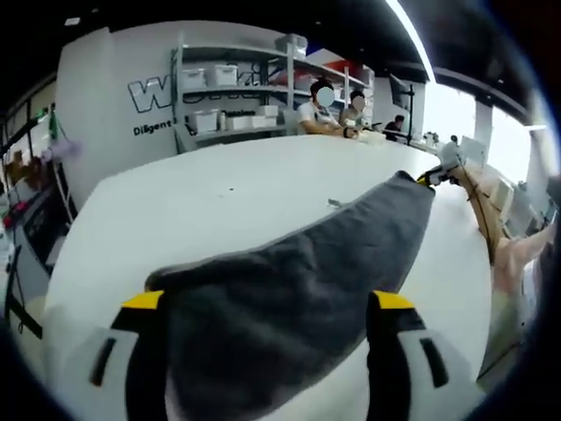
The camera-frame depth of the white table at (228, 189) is 429 millimeters.
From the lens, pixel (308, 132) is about 1461 millimeters away.
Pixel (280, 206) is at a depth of 357 millimeters.
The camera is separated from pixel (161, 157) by 2036 millimeters.
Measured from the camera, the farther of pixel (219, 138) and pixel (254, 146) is pixel (219, 138).
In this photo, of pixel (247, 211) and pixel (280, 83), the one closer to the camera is pixel (247, 211).
